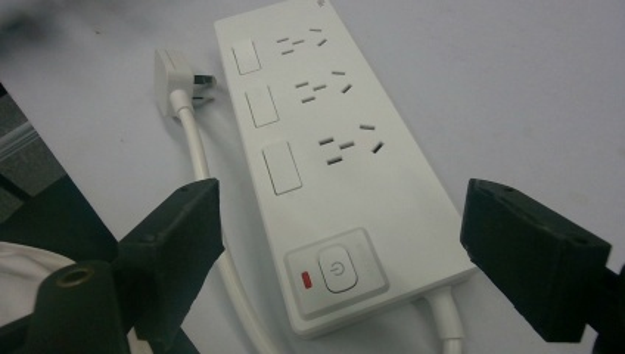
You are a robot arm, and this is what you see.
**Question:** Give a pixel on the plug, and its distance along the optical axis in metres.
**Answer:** x=173, y=78, 0.190 metres

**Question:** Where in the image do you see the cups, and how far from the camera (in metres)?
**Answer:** I can't see the cups here.

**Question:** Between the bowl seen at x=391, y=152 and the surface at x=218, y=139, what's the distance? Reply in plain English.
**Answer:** I don't see a bowl.

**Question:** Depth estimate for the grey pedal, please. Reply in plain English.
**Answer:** The camera can't see the grey pedal from here.

